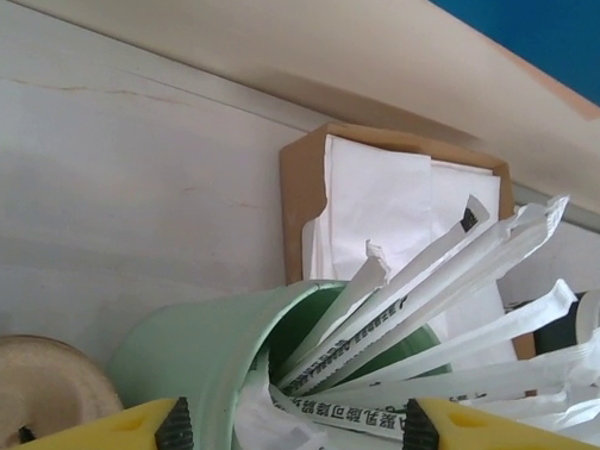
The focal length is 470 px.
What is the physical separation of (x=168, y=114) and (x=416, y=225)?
0.627 ft

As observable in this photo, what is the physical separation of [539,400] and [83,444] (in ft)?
0.49

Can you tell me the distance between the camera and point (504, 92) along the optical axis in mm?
367

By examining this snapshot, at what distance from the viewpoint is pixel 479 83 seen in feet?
1.17

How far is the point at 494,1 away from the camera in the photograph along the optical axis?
276 mm

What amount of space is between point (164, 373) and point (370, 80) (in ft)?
0.86

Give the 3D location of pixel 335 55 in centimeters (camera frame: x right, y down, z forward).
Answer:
(2.4, -11.6, 32.8)

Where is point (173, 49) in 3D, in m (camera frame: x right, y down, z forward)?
(-0.087, -0.120, 0.323)

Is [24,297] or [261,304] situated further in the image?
[24,297]

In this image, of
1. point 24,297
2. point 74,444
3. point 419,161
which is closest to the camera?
point 74,444

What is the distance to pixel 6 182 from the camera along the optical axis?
0.24m

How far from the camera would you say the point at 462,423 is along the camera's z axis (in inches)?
3.05

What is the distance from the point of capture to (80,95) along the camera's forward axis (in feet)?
0.91

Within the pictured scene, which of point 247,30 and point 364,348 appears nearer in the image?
point 364,348

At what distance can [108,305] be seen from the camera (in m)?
0.26

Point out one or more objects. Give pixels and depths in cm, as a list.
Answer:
- mint-green plastic cup (187, 368): 16.7 cm

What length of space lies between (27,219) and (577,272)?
1.958ft

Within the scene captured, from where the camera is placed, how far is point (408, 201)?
349 millimetres
